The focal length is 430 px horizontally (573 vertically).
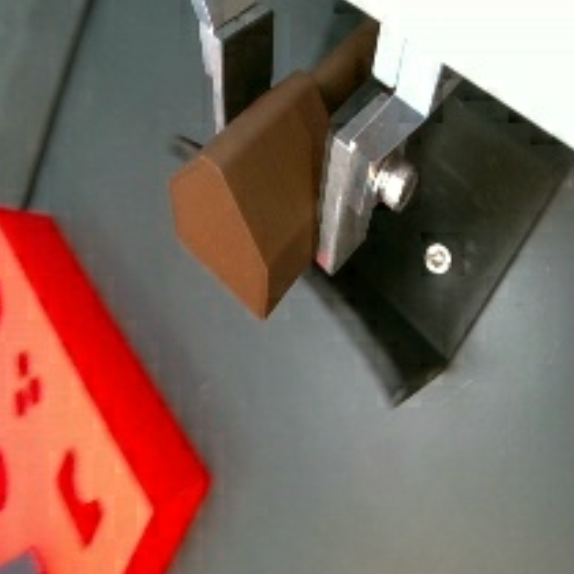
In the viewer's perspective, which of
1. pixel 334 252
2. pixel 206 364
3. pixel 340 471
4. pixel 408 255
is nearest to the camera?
pixel 334 252

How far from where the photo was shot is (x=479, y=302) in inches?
7.22

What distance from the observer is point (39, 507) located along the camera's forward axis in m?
0.27

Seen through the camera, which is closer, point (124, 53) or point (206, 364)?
point (206, 364)

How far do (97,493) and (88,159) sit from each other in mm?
194

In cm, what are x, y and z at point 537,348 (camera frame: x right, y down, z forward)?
(10.1, 1.9, 17.9)

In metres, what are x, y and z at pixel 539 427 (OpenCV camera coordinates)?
(0.101, 0.042, 0.178)

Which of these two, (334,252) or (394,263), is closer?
(334,252)

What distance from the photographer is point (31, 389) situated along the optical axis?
0.917 ft

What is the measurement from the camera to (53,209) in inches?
13.89

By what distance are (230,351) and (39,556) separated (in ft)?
0.54

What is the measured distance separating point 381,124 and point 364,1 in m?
0.03

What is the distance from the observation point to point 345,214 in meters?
0.12

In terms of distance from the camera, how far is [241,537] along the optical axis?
0.818ft

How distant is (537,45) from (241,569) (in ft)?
0.81

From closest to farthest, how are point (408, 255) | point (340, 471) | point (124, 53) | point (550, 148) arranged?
point (550, 148) < point (408, 255) < point (340, 471) < point (124, 53)

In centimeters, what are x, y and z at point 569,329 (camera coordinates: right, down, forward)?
(11.1, 1.2, 17.4)

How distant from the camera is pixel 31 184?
1.201 feet

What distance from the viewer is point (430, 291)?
19.2 cm

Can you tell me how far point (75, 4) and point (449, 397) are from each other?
1.113ft

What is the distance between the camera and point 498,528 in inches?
7.27

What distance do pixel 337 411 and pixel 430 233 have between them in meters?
0.08

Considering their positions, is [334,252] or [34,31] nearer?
[334,252]
